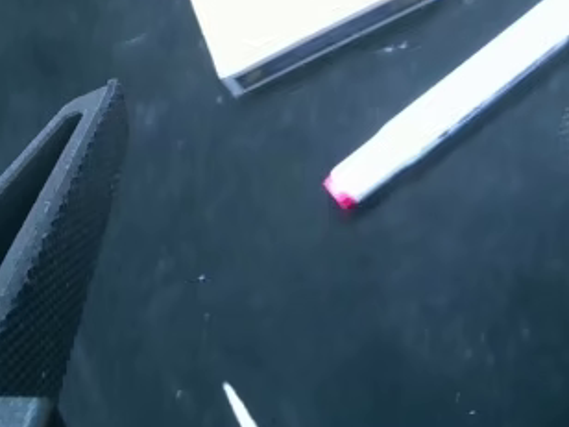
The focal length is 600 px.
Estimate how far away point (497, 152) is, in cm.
21.4
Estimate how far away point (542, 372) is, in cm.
18.5
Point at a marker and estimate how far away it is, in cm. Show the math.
Position in the image: (564, 13)
Edges: (484, 48), (512, 84)
Span in pixels = √((512 − 484)² + (84 − 48)²) = 46 px
Actual span ≈ 1.6 cm
Depth = focal length × actual span ÷ span in pixels = 600 × 1.6 ÷ 46 = 20.9 cm
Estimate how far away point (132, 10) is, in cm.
29.1
